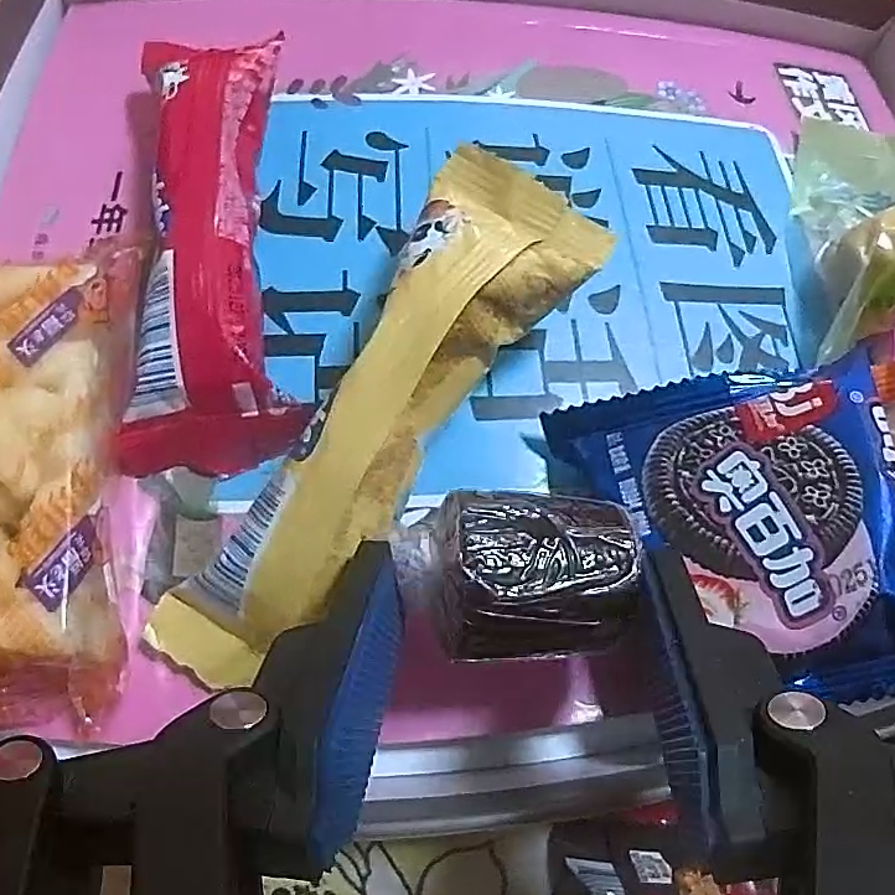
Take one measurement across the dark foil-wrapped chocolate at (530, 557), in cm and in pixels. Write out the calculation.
Actual size ~ 2.5 cm
Opposite edges: (527, 493), (537, 658)
Apparent size = sqrt((537 - 527)**2 + (658 - 493)**2) = 165 px
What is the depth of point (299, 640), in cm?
8.8
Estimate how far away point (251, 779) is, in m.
0.067
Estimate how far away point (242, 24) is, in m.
0.199
